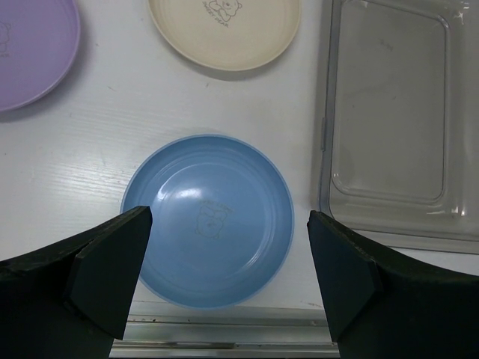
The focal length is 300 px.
1. If the photo were rotated a quarter turn counterclockwise, would the lilac plate near (x=39, y=30) end up nearer the bottom or top?
(A) bottom
(B) top
A
2. For the part of the lilac plate near (x=39, y=30) to be kept by the crop, which half of the frame should be trimmed off, left or right?
(A) left
(B) right
B
